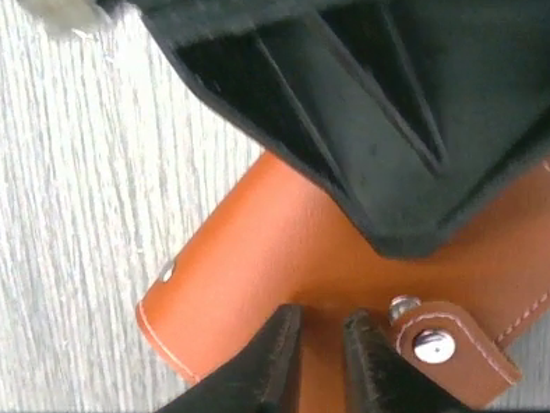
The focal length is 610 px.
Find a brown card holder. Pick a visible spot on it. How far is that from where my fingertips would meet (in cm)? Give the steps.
Where the fingertips would meet: pixel (318, 319), depth: about 14.9 cm
Brown card holder: pixel (278, 251), depth: about 14.6 cm
Forward = object depth - fingertip depth = 14.6 - 14.9 = -0.3 cm
Right of the fingertips: about -1.0 cm
Down from the fingertips: about -1.7 cm
Total distance = sqrt(forward^2 + right^2 + down^2) = sqrt((-0.3)^2 + (-1.0)^2 + (-1.7)^2) = 2.0 cm
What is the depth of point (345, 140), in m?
0.106
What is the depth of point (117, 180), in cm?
16.3
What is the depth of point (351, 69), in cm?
8.0
